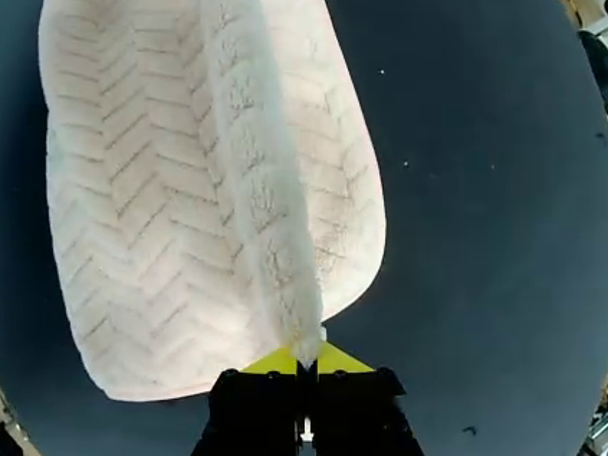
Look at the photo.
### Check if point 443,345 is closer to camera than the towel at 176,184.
No

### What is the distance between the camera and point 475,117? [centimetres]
15.7 cm

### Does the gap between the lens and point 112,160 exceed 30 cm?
No

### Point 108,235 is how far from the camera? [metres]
0.136 m

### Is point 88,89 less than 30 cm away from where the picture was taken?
Yes

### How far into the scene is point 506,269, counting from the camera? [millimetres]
162 mm

